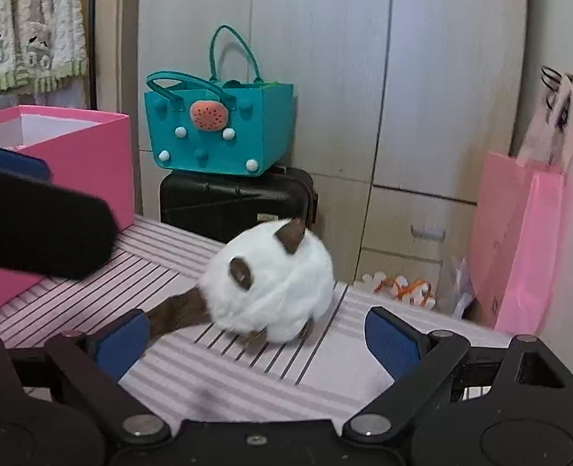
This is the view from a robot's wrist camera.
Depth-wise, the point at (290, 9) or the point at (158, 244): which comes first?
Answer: The point at (158, 244).
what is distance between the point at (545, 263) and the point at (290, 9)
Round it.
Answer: About 80 cm.
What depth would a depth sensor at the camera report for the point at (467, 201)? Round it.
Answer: About 94 cm.
